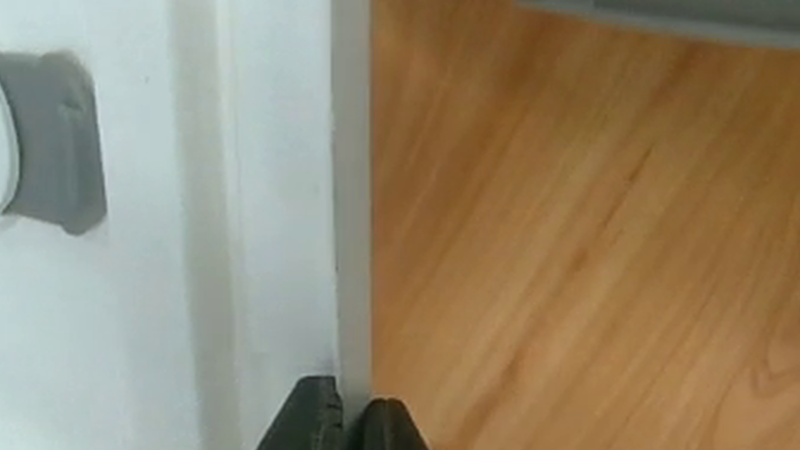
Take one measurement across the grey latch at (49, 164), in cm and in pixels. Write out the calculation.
Real size ~ 2.9 cm
Endpoints: (33, 56), (58, 225)
Apparent size = sqrt((58 - 33)**2 + (225 - 56)**2) = 171 px
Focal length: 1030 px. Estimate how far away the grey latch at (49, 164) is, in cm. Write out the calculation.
Depth = focal length * real size / apparent size = 1030 * 2.9 / 171 = 17.5 cm
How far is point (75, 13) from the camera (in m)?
0.163
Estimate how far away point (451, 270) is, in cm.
43.1
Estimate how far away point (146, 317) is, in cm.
16.9
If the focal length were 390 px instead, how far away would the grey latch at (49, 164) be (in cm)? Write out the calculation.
Depth = focal length * real size / apparent size = 390 * 2.9 / 171 = 6.6 cm
